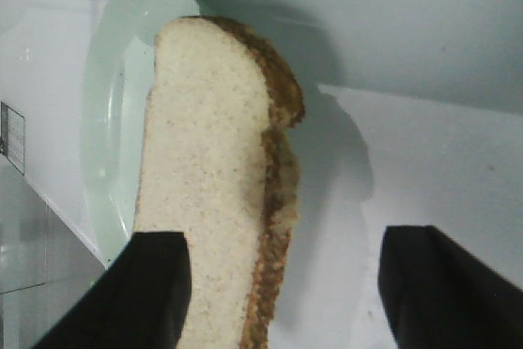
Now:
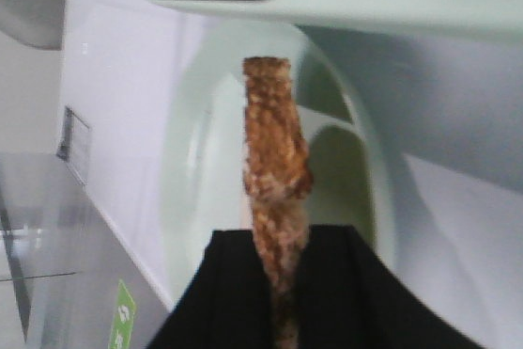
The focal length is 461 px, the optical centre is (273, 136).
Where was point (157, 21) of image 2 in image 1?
[75, 1]
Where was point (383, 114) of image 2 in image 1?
hidden
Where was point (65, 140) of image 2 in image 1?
[3, 135]
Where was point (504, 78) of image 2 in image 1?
out of view
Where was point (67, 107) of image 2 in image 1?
[2, 102]
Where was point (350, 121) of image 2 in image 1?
hidden
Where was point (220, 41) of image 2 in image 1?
[120, 4]
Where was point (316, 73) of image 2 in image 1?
hidden
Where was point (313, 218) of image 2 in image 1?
hidden
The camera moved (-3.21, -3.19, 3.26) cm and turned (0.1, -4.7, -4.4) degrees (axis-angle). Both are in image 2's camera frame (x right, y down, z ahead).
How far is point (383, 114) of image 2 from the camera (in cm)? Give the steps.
Match in image 1: hidden, so can't triangulate
Depth ≈ 17.8 cm
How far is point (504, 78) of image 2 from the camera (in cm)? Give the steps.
Match in image 1: out of view, so can't triangulate
Depth ≈ 14.2 cm
